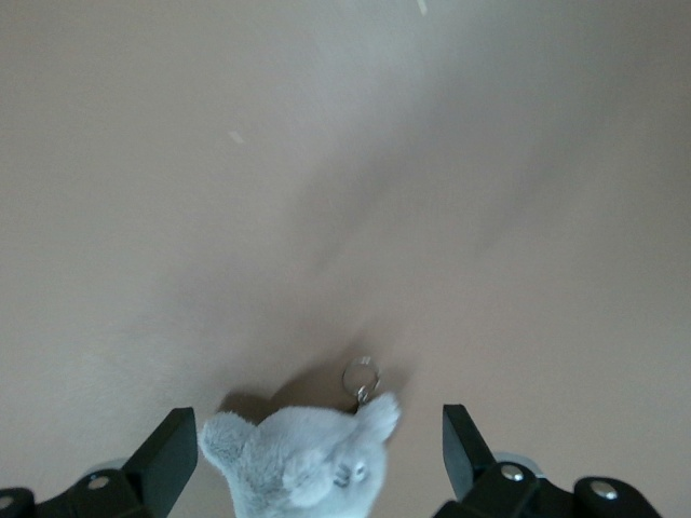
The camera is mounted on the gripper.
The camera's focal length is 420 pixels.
Input: vertical offset of the plush toy at (308, 463) from the tool axis in the end effector's frame (centimetres)? Reply in plain English.
Output: To line the gripper up with the plush toy at (308, 463) in its own frame, it must move 4.3 cm down.
Input: How far is the plush toy at (308, 463) in front of your fingers, counting only the direction they point (centimetres)? Reply in plain English.
Output: The approach-axis offset between the TCP and the plush toy at (308, 463) is 3.4 cm.
Input: Which way is the plush toy at (308, 463) from the fingertips, left or right, and how far (centimetres)? Reply in plain English.
Output: The sideways correction needed to align the end effector with the plush toy at (308, 463) is 0.8 cm left.
